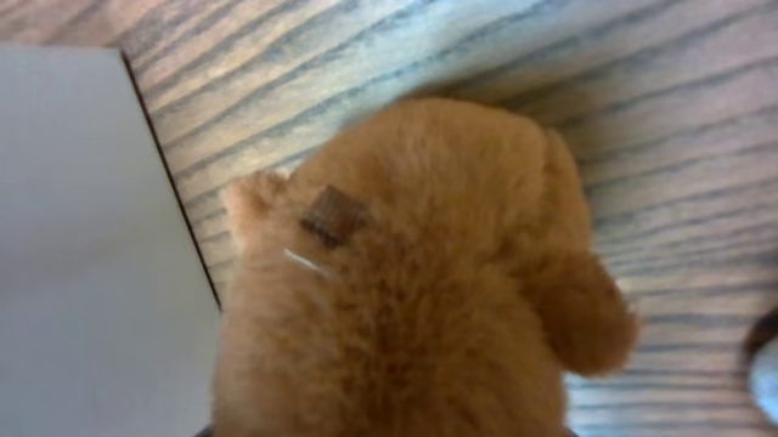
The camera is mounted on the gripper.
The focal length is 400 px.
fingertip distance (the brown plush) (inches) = 1.6
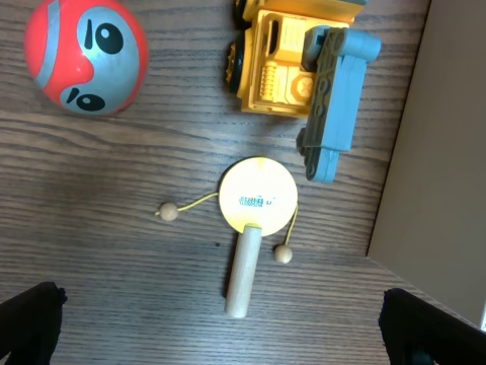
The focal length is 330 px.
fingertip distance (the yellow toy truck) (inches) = 4.0
